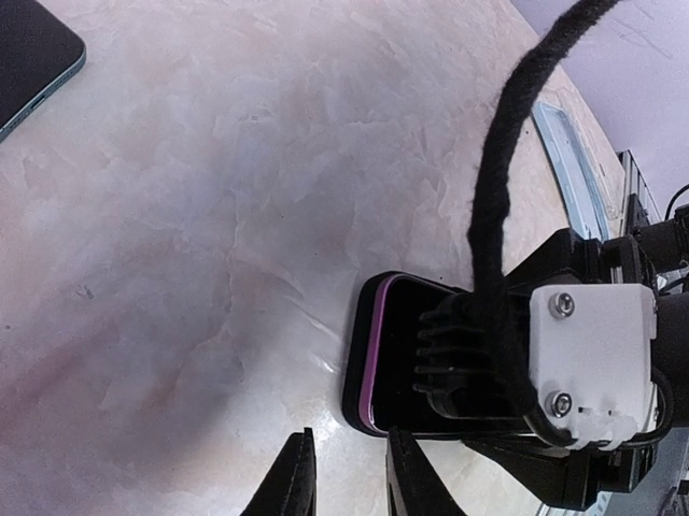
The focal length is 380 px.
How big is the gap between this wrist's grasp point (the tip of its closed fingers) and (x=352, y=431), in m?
0.07

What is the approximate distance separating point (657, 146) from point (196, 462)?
0.69 metres

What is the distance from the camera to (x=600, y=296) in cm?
8.8

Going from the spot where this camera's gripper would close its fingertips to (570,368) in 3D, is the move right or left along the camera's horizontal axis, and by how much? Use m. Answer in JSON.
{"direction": "right", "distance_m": 0.054}

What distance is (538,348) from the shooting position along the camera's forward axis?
0.08 metres

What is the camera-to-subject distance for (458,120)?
0.25 m

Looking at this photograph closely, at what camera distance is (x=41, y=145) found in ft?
0.39

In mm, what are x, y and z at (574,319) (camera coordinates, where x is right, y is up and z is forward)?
(59, -16, 85)

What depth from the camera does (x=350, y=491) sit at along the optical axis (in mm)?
152

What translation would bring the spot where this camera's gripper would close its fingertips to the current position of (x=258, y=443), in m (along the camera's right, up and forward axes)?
(-0.036, -0.024, 0.044)

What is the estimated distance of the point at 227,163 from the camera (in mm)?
159

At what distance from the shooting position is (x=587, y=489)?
10.2 centimetres

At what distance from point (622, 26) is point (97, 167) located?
2.038 feet

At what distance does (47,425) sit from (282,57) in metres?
0.21

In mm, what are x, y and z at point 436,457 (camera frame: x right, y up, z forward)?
(48, -105, 178)

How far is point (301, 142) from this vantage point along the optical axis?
0.594 feet

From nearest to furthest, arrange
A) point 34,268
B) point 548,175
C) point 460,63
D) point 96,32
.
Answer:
point 34,268 < point 96,32 < point 460,63 < point 548,175

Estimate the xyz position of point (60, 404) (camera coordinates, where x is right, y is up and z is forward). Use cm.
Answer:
(-10.4, -5.4, 10.5)

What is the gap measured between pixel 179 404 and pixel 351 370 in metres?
0.07

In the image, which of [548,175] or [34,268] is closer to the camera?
[34,268]

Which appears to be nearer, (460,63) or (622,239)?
(622,239)

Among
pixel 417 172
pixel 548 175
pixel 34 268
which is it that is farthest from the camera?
pixel 548 175

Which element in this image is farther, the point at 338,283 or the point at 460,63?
the point at 460,63

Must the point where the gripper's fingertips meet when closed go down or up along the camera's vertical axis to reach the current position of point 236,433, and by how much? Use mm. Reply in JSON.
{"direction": "down", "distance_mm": 19}

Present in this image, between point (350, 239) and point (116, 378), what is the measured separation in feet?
0.40

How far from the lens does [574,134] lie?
34.8 cm

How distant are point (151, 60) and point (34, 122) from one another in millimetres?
63
